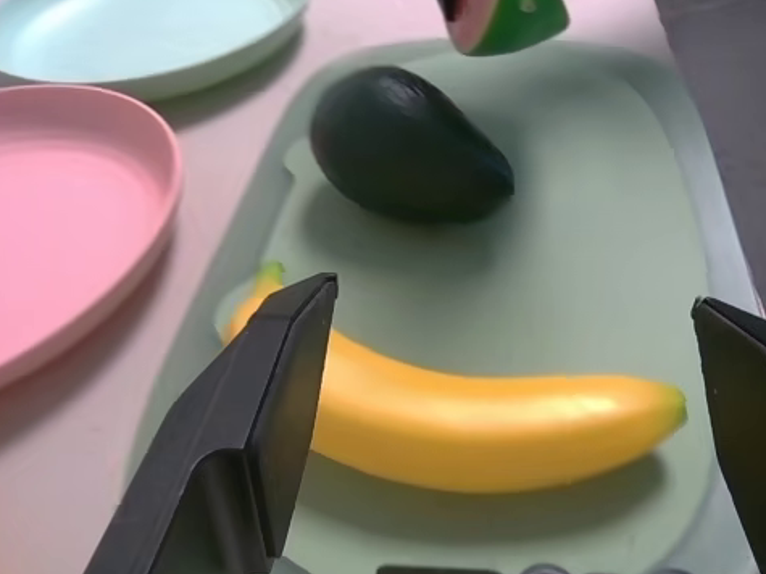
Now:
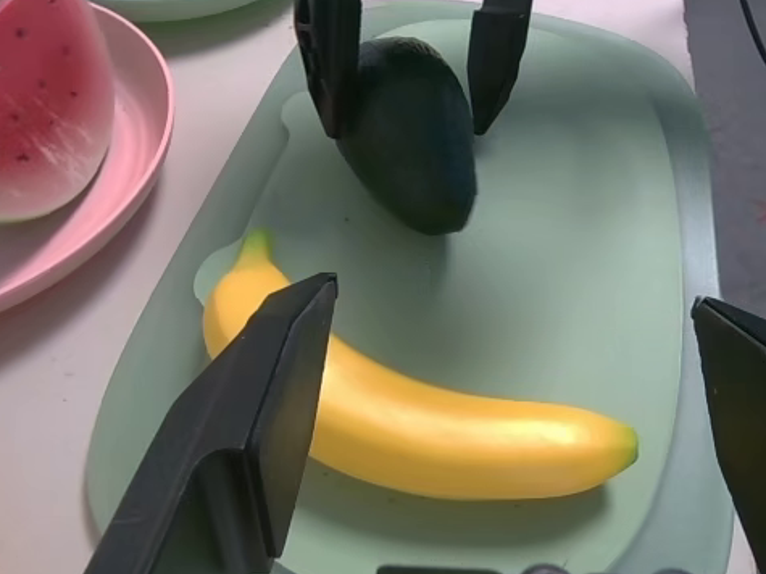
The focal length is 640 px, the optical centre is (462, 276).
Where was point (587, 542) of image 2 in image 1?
[649, 522]
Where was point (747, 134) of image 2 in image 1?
[752, 154]
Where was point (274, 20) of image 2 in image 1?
[269, 83]
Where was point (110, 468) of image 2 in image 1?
hidden
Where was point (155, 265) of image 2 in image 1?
[175, 314]
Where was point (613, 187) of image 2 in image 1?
[618, 179]
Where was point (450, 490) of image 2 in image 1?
[492, 477]
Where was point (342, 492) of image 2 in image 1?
[383, 504]
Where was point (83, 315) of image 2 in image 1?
[107, 370]
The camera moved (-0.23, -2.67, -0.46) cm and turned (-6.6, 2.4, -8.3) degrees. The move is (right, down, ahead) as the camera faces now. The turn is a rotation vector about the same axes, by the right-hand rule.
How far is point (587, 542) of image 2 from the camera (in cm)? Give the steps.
Match in image 1: (649, 522)
Lens distortion: small
With the camera's turn undone = (649, 522) rotated by (6.6, -2.4, 8.3) degrees = (583, 460)
Shift in y = 460 − 542 = -82 px
Pixels from centre = 460 − 276 = 184 px
Depth = (focal length × move down − pixels from centre × move ahead) / shift = (640 × (-2.67) − 184 × (-0.46)) / (-82) = (-1708.8 − (-84.64)) / (-82) = -1624.16 / (-82) = 19.8 cm
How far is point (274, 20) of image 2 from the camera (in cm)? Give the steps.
Match in image 1: (269, 83)
Lens distortion: small
With the camera's turn undone = (269, 83) rotated by (6.6, -2.4, 8.3) degrees = (267, -34)
Shift in y = -34 − 20 = -54 px
Pixels from centre = -34 − 276 = -310 px
Depth = (focal length × move down − pixels from centre × move ahead) / shift = (640 × (-2.67) − (-310) × (-0.46)) / (-54) = (-1708.8 − 142.6) / (-54) = -1851.4 / (-54) = 34.3 cm
